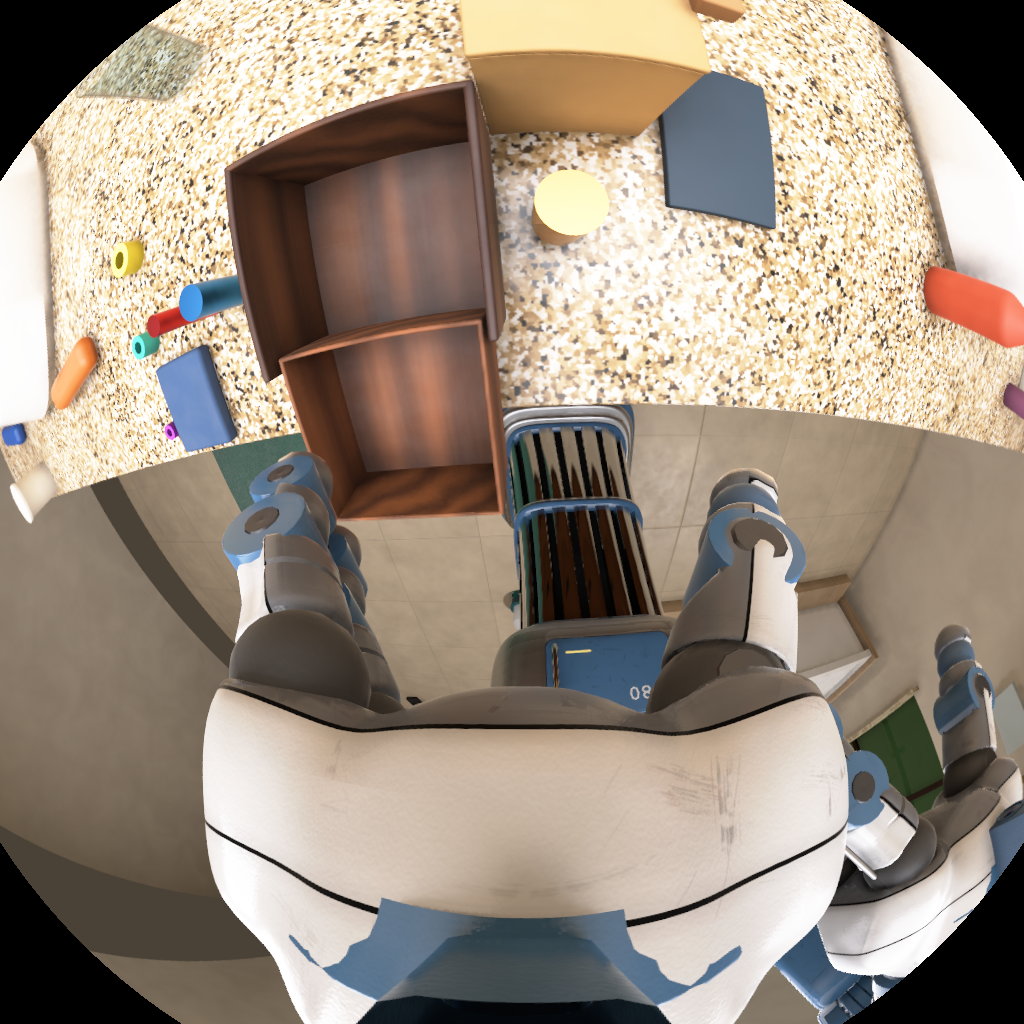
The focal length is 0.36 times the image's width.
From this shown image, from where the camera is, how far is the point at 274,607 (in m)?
0.050

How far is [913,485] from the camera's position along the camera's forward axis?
1213 mm

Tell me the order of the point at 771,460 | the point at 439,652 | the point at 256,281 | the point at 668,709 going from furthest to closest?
the point at 439,652, the point at 771,460, the point at 256,281, the point at 668,709

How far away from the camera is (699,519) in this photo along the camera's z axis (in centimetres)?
150.3

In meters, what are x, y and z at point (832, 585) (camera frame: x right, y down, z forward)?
(2.070, 0.475, 1.703)

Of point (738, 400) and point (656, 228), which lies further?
point (738, 400)

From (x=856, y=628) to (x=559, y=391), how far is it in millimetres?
2729

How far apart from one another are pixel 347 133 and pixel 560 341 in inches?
7.86

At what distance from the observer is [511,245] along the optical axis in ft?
0.661

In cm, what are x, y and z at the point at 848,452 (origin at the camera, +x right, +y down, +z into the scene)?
(162.6, -28.8, 123.1)

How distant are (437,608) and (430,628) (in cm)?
21.3

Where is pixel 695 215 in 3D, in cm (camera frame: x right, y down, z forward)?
(12.8, -20.8, 17.5)

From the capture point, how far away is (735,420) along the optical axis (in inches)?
47.55

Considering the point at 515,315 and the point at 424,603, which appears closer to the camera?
the point at 515,315

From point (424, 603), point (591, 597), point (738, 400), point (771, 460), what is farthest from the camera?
point (424, 603)

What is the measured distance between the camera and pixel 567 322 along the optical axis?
234 mm

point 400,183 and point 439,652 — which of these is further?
point 439,652

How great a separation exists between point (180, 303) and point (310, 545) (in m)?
0.244

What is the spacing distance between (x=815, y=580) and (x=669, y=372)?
95.85 inches

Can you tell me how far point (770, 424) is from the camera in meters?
1.201

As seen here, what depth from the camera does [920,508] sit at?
1.163 metres

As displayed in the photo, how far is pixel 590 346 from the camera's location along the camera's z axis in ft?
0.800

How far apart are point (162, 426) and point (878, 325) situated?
75.8cm
